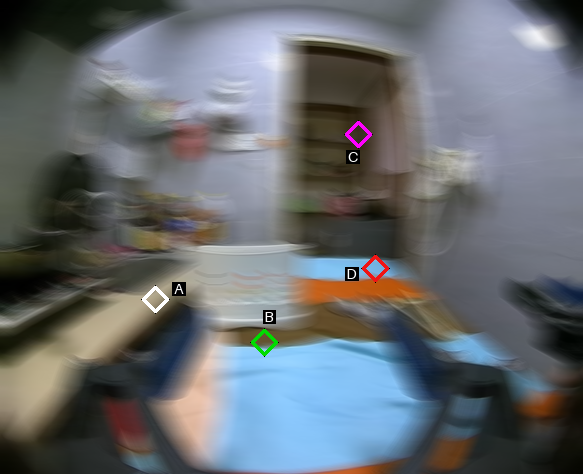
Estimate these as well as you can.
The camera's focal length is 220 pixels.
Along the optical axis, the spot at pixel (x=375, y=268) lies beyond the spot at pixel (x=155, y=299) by 24.6cm.
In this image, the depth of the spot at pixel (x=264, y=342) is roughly 29.3cm.
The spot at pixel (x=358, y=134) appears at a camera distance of 213.7cm.
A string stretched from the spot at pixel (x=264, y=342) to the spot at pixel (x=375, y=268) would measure 46.5cm.
